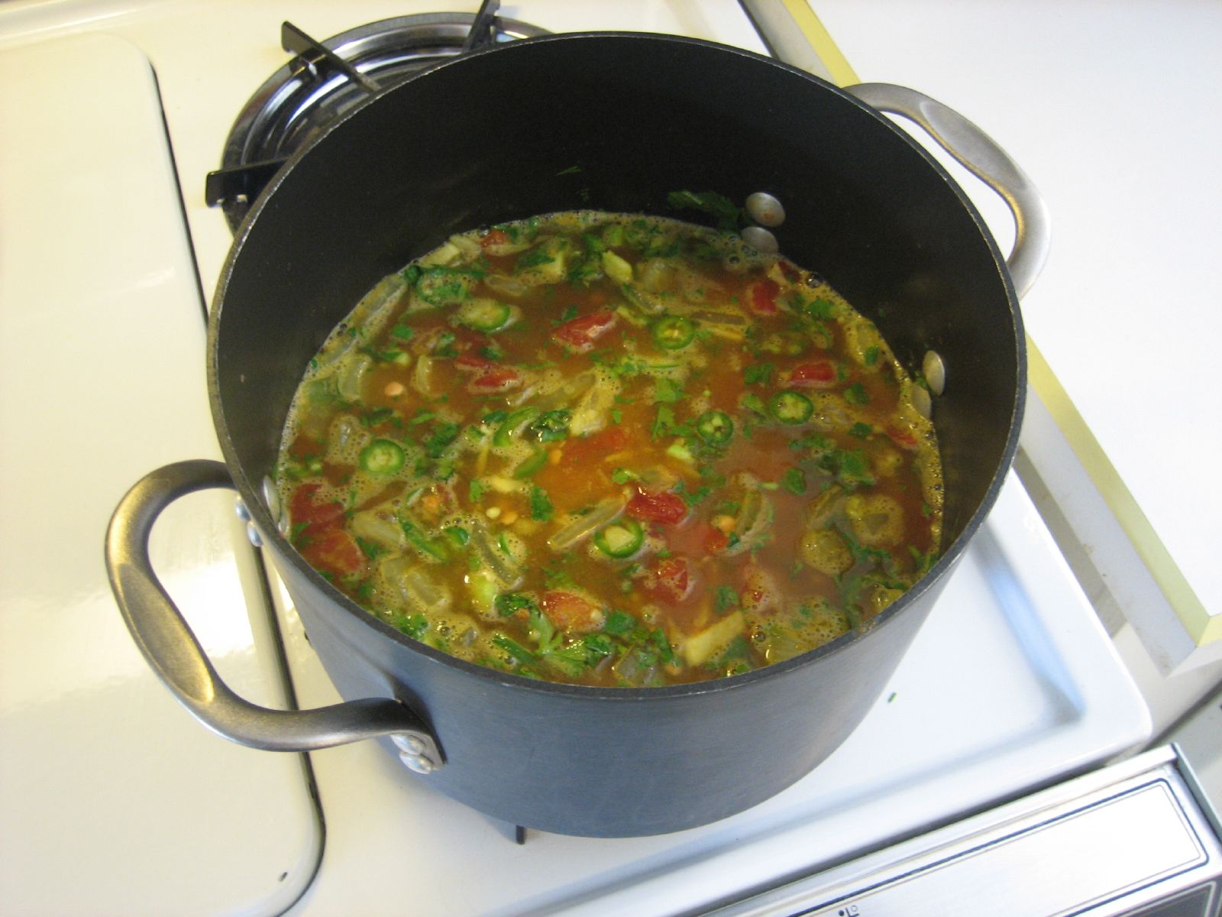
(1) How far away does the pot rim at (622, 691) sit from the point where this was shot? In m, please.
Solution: approximately 0.402 metres
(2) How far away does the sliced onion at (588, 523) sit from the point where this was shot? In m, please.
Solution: approximately 0.555 metres
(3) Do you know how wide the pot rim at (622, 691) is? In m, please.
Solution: approximately 0.220 metres
